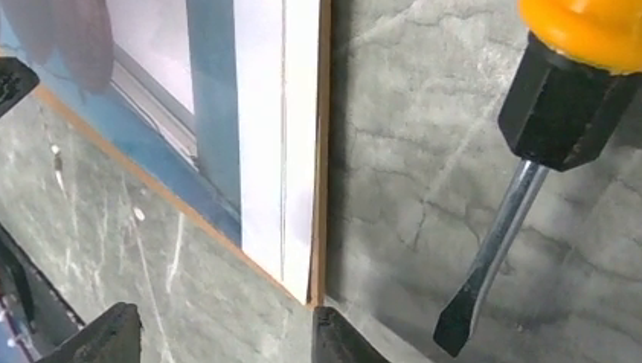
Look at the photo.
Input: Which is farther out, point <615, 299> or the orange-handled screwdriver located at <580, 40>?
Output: I'd go with point <615, 299>.
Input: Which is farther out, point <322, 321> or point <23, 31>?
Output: I'd go with point <23, 31>.
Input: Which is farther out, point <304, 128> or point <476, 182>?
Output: I'd go with point <304, 128>.
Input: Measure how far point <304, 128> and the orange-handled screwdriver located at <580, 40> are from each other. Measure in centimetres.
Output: 7.1 centimeters or so.
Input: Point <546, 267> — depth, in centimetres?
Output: About 11.1 centimeters.
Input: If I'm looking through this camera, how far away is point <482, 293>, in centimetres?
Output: Looks like 10.7 centimeters.
